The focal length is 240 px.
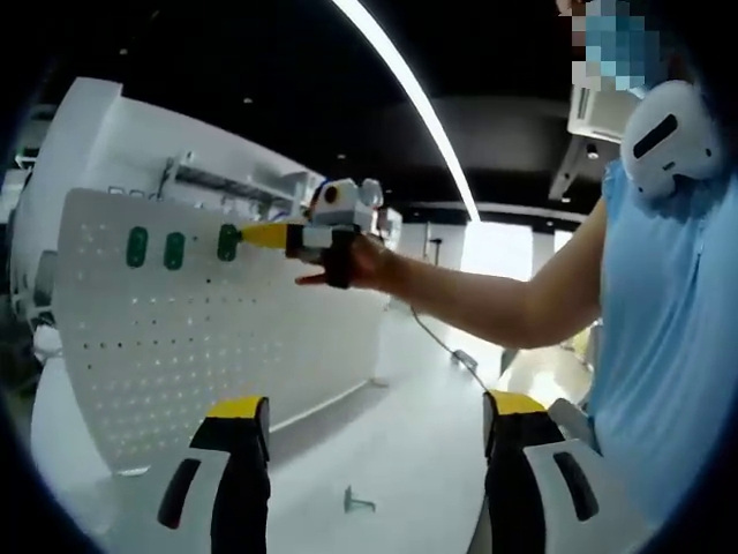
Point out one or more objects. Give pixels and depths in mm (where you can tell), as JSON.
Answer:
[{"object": "spare hook", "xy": [353, 502]}, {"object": "white pegboard", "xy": [208, 346], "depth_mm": 269}, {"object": "white table", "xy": [404, 439], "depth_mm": 412}]

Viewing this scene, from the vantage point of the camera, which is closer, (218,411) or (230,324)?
(218,411)

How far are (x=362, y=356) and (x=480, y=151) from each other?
3.196 m

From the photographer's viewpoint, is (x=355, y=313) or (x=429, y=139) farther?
(x=429, y=139)

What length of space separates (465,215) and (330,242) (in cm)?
580.0

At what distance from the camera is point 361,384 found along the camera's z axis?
25.30 inches

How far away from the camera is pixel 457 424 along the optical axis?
47.0 cm

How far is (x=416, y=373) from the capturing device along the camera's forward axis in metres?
0.777

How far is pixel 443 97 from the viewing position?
1.841 metres

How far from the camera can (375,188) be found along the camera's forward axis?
1.016 ft

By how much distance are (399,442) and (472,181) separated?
4.151m

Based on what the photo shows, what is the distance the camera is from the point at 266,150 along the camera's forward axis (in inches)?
107.18

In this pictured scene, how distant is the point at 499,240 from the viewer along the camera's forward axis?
503.2cm

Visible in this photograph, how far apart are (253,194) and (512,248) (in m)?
5.123

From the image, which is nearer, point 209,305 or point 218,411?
point 218,411

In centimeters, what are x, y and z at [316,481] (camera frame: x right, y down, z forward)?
(-8.3, 29.9, 26.8)

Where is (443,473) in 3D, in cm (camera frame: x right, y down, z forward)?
(12.0, 32.3, 30.6)

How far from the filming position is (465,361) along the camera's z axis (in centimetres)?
88.8
